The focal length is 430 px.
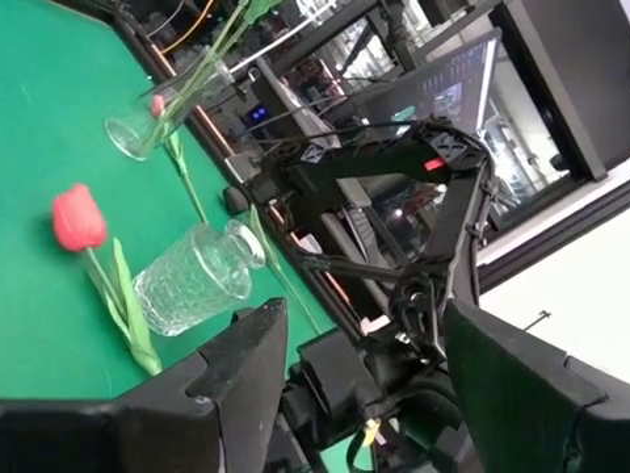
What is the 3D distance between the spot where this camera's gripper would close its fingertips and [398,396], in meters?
0.24

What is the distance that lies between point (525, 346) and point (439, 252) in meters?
0.34

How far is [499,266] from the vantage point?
759 millimetres

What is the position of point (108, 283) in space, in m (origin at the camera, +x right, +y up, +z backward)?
(-0.145, -0.033, -0.296)

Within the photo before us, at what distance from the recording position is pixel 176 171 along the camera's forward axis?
571 mm

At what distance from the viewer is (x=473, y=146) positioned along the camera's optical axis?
49.3 cm

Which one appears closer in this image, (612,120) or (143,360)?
(143,360)

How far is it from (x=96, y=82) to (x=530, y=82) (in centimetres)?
363.5

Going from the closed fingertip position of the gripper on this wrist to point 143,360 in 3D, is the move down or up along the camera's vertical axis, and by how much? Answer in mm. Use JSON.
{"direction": "down", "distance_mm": 67}

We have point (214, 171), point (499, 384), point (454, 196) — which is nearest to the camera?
point (499, 384)

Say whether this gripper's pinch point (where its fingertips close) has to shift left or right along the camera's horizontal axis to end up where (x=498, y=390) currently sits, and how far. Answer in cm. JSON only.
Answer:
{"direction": "right", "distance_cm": 2.2}

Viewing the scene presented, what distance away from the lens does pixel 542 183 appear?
3.66 m

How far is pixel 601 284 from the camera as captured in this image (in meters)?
3.25

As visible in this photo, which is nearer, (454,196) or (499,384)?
(499,384)

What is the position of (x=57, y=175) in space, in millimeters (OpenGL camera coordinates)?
(-212, 50, -347)

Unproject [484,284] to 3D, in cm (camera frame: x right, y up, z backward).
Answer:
(30.7, -8.7, -76.6)

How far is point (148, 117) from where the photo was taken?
1.525 feet

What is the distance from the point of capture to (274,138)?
1089mm

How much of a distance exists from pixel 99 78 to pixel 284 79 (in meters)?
0.67

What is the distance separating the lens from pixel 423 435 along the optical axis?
30.9cm

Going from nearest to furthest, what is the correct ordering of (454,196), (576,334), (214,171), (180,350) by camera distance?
(180,350)
(454,196)
(214,171)
(576,334)

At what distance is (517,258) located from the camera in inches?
29.55

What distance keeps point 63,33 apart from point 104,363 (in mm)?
435

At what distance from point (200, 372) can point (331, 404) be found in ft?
0.76

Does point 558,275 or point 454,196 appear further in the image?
point 558,275

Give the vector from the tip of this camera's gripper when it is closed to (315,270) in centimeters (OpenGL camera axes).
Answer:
(-0.9, -4.4, -70.2)

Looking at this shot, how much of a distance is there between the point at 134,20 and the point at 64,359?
68.5 centimetres
